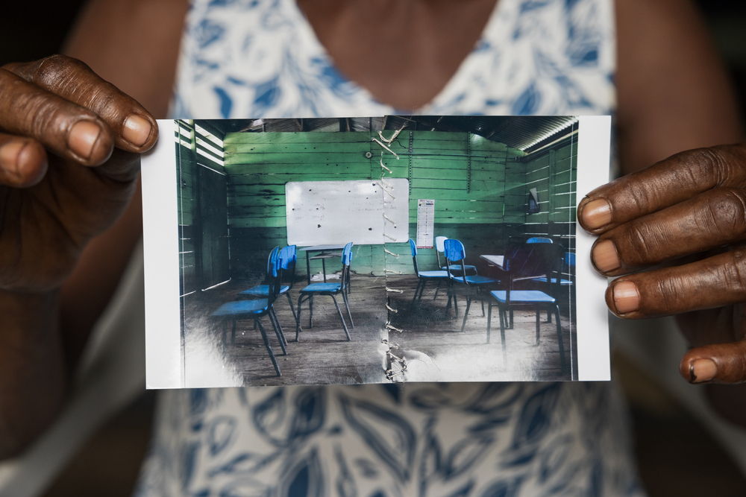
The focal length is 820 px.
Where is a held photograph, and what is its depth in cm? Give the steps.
Location: (370, 249)
Endpoints: (146, 257), (590, 242)
Size in pixels = √((590 - 146)² + (257 - 242)²) = 444 px
True size ≈ 16.8 cm
Distance = focal length · true size / size in pixels = 820 · 16.8 / 444 = 31.0 cm
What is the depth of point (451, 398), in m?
0.390
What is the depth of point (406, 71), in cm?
39.7
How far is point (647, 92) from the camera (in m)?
0.393
